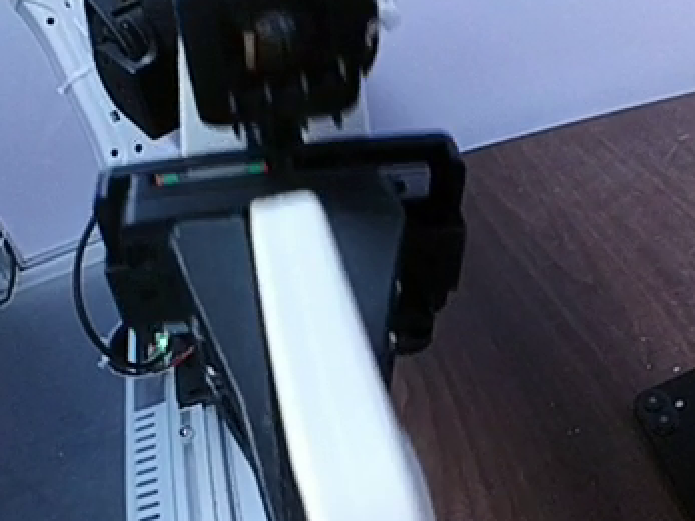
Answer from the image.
1. What's the camera depth reading for the spot at pixel 645,51? (in inches) Round it.
Depth: 30in.
2. Tell me the distance from the viewpoint to the spot at pixel 377,157. (in inches) Round it.
Somewhere near 7in.
3. What distance is the spot at pixel 127,247 from the camera at? (in inches) Round it.
Somewhere near 7in.
4. The spot at pixel 227,499 to the spot at pixel 377,157, how far? (in inches) Round it.
Roughly 14in in a straight line.
5. The spot at pixel 347,425 and the spot at pixel 629,309: which of them is farther from the lens?
The spot at pixel 629,309 is further away.
6. Work out how far the spot at pixel 127,247 is from the spot at pixel 645,51. (in inches) Round it.
31in
